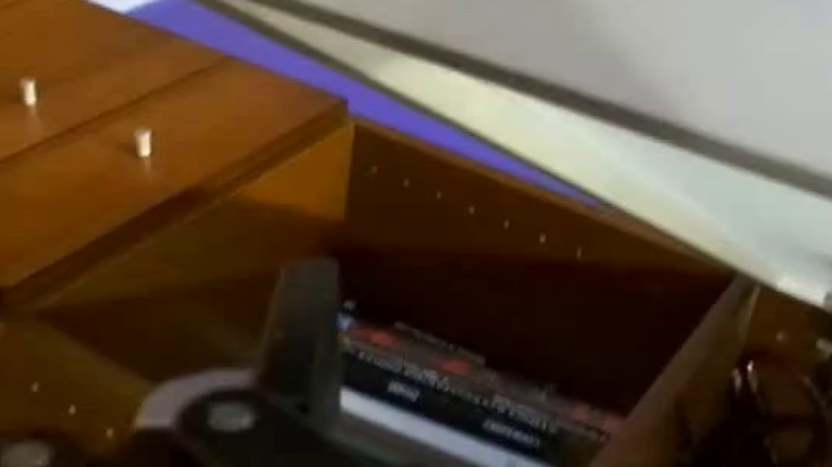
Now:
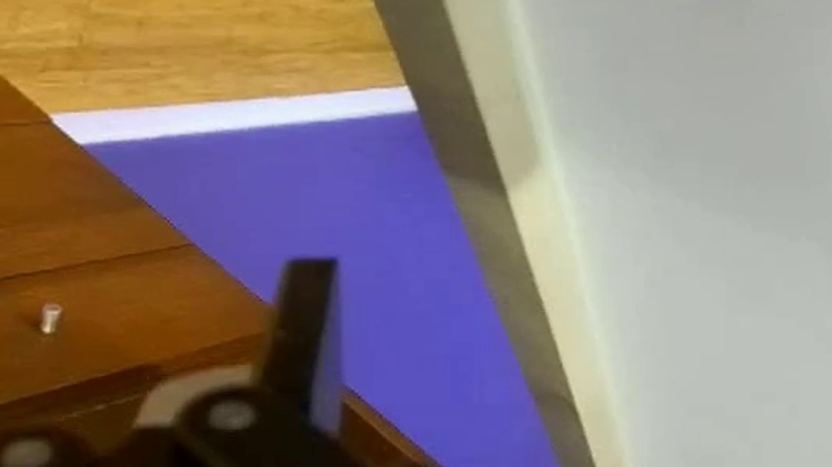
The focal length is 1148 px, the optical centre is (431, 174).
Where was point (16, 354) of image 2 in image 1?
[129, 177]
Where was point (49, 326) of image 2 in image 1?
[145, 149]
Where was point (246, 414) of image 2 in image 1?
on the gripper
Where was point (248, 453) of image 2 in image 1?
on the gripper
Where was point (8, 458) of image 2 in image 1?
on the gripper
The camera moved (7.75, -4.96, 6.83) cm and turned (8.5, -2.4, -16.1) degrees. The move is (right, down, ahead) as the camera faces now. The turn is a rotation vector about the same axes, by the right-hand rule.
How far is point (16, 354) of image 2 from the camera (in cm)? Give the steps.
In image 1: (129, 177)
Lens distortion: small
Corrected for the turn = (129, 177) rotated by (-8.5, 2.4, 16.1) degrees = (165, 268)
Shift in x = 165 - 16 = 149 px
Pixels from centre = 165 - 431 = -266 px
Depth = (focal length · move right - pixels from centre · move ahead) / shift = (1148 · 7.75 - (-266) · 6.83) / 149 = (8897 - (-1816.78)) / 149 = 10713.78 / 149 = 71.9 cm
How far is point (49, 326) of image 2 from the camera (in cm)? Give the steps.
In image 1: (145, 149)
Lens distortion: small
Corrected for the turn = (145, 149) rotated by (-8.5, 2.4, 16.1) degrees = (189, 246)
Shift in x = 189 - 49 = 140 px
Pixels from centre = 189 - 431 = -242 px
Depth = (focal length · move right - pixels from centre · move ahead) / shift = (1148 · 7.75 - (-242) · 6.83) / 140 = (8897 - (-1652.86)) / 140 = 10549.86 / 140 = 75.4 cm
